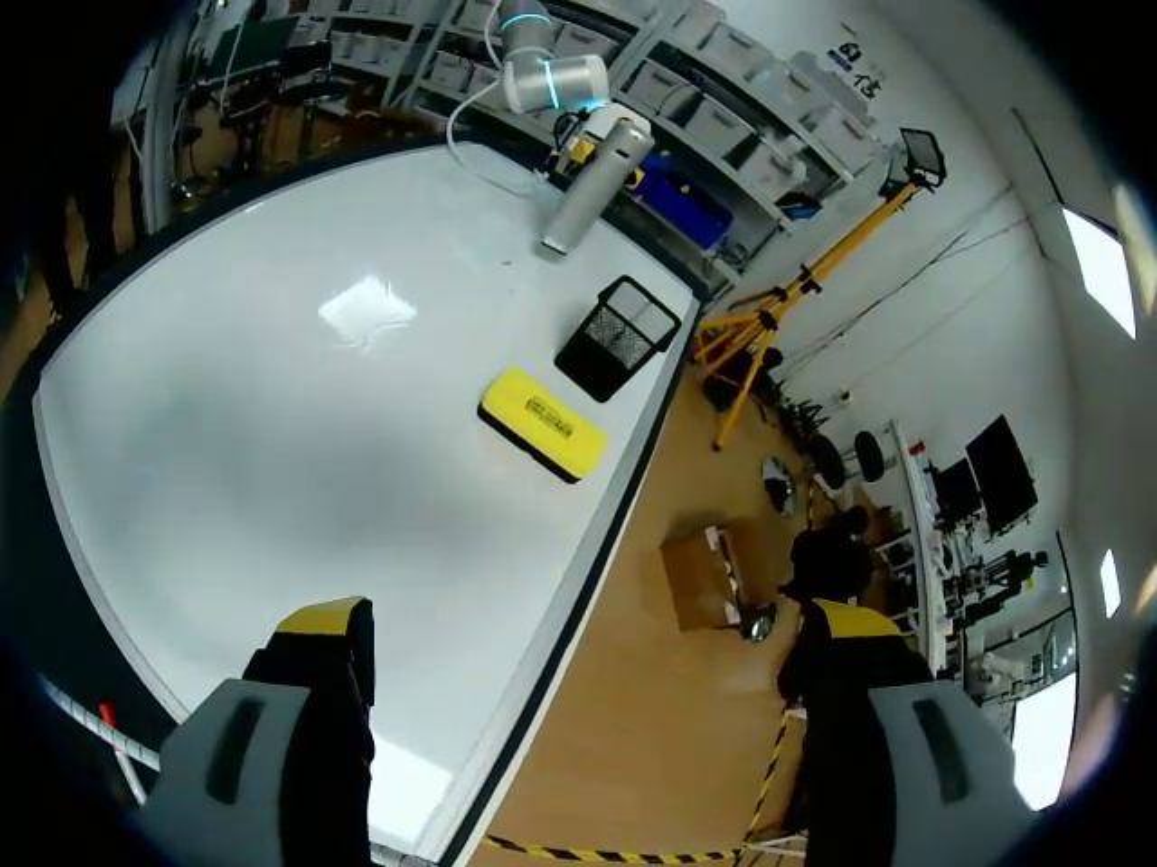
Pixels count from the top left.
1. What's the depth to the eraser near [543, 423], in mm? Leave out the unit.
313
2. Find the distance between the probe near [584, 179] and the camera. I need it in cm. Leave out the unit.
36.0
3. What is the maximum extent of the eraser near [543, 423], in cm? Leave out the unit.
11.2
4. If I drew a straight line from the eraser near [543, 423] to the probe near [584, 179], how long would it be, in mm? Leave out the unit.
289
